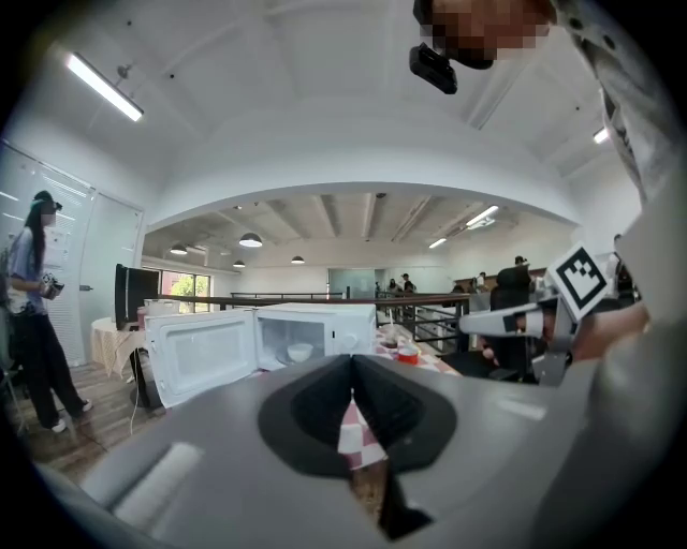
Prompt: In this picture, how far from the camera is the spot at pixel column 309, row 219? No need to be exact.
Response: 5.2 m

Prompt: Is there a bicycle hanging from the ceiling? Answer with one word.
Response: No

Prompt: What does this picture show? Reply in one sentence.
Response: It shows a fisheye view from a gripper facing an open white microwave in a bright indoor space with people around.

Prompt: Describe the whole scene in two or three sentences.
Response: A gripper with dark jaws points toward an open white microwave on a table with a red-and-white checked cloth. A person in dark trousers stands on the left, and more people are in the background beyond a railing. The room has white walls, a white ceiling and several lights overhead.

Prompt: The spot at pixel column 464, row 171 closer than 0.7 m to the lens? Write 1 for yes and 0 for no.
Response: 0

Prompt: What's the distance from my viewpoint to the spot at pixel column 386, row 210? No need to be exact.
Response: 4.6 m

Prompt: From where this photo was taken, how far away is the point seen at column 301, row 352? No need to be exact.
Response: 0.6 m

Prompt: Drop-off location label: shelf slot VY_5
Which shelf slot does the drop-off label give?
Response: Shelf slot VY_5

